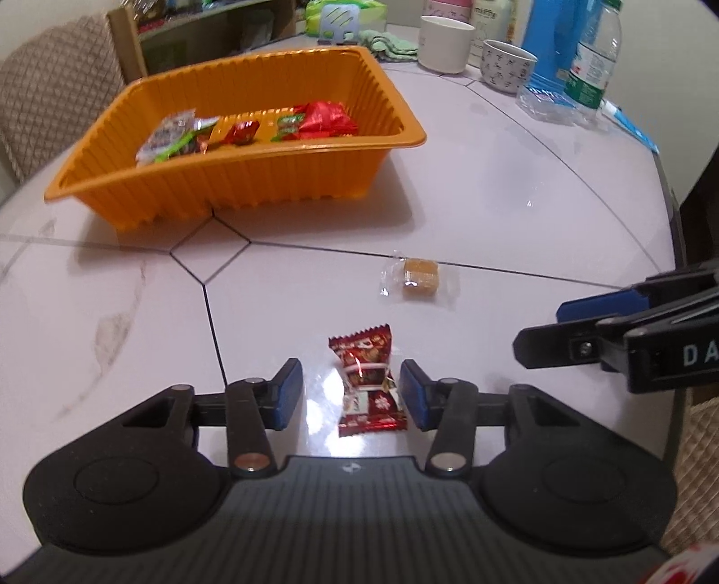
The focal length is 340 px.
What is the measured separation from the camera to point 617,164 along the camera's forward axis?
0.333 metres

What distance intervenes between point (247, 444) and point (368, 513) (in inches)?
1.26

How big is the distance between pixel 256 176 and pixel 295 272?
0.069 m

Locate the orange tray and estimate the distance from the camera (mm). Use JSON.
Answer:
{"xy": [252, 179], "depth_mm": 209}

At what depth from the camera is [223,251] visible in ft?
0.715

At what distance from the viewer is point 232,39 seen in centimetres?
107.1

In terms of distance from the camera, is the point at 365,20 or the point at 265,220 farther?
the point at 365,20

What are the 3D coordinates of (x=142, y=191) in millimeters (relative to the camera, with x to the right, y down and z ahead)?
(-144, -64, 193)

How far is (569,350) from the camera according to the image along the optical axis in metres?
0.114

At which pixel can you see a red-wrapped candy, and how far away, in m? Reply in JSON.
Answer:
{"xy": [366, 382], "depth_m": 0.151}

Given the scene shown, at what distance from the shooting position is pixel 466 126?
33.1cm

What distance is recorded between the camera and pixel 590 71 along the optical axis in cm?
30.6

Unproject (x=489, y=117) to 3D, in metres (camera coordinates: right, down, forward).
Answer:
(0.170, -0.204, 0.350)

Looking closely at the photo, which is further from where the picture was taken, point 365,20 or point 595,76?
point 365,20

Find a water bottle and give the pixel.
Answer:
(592, 62)

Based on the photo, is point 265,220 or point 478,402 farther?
point 265,220

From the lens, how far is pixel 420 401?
10.8 centimetres

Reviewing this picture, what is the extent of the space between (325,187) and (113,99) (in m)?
0.977

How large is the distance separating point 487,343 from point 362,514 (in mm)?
162

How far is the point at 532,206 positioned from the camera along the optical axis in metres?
0.259
